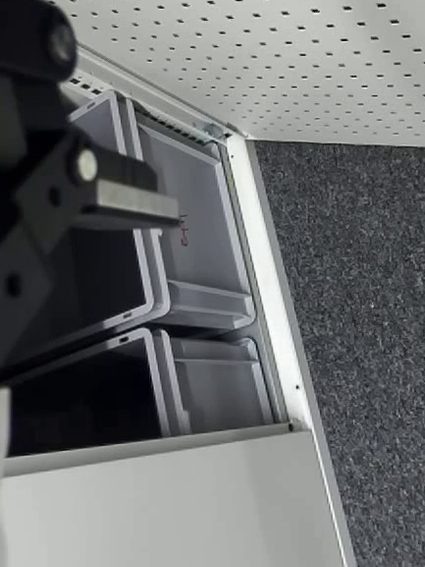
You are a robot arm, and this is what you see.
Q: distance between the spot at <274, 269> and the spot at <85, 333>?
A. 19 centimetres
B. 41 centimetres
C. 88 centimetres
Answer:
B
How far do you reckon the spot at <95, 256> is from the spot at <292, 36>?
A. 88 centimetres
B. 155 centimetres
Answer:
A
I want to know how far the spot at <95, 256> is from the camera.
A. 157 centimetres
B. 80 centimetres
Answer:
A
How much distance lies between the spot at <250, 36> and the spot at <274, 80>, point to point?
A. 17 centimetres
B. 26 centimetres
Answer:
A
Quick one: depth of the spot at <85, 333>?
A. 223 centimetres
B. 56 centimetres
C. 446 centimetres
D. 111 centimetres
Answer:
D
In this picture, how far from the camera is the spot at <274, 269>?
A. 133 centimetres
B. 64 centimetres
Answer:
A
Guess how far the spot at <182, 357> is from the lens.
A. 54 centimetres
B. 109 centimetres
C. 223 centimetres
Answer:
B
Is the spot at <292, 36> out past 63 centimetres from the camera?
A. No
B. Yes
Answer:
B
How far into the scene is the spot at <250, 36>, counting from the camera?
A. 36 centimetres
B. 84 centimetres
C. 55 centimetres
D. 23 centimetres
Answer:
B
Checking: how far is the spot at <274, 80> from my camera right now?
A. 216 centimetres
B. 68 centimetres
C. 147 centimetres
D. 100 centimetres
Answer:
D
